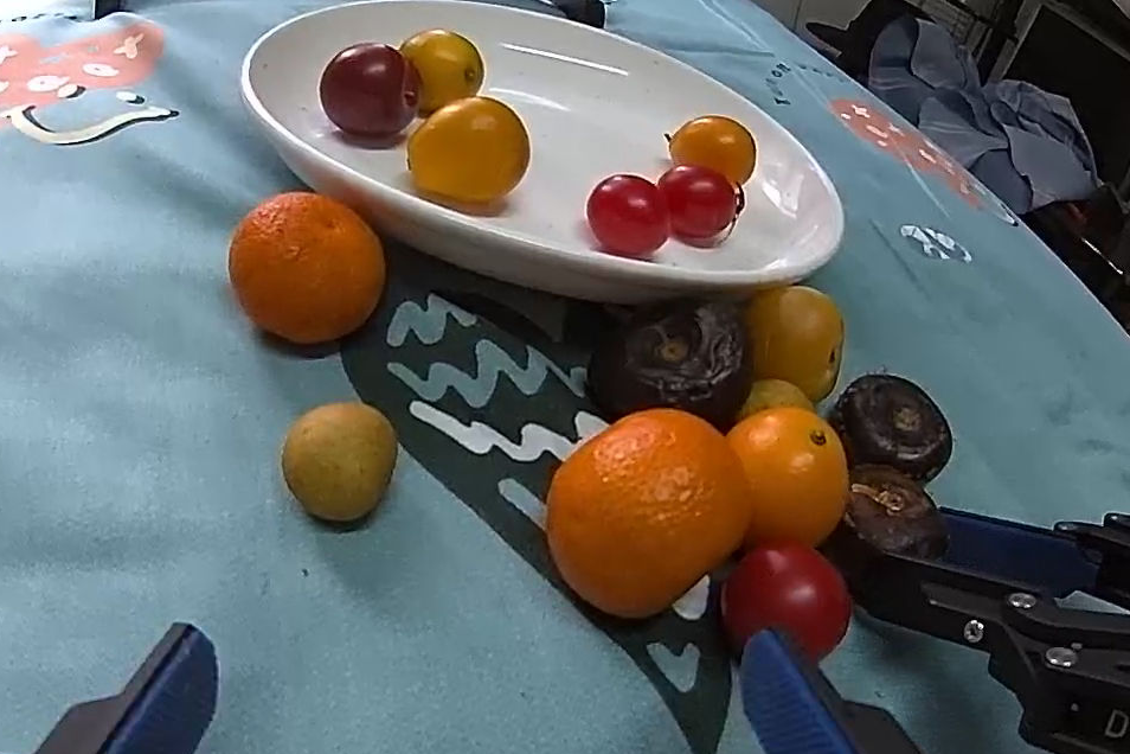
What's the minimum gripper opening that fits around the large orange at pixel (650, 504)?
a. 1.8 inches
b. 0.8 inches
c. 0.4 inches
a
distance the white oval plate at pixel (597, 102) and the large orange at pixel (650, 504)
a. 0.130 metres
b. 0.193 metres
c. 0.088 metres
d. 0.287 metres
d
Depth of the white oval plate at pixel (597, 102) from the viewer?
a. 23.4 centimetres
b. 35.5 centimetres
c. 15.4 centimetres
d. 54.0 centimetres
b
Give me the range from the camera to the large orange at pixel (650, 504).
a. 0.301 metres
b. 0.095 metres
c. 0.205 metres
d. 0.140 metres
d
